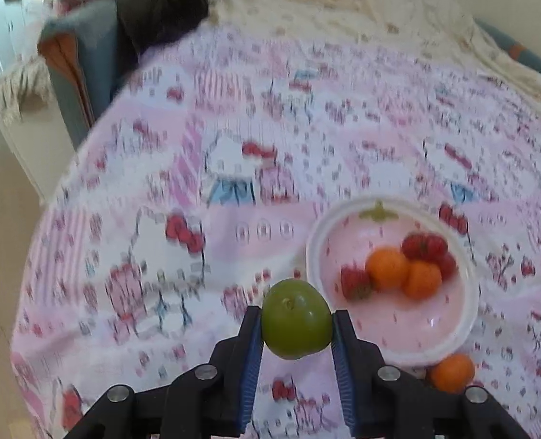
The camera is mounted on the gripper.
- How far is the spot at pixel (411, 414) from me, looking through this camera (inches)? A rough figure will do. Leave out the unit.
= 2
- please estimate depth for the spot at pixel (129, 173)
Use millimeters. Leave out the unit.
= 301
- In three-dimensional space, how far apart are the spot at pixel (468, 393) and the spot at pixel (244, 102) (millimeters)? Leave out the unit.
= 455
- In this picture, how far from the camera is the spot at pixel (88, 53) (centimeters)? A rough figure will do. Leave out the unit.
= 32
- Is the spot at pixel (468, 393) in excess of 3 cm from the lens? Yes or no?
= yes
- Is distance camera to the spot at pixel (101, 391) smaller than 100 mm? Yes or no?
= no
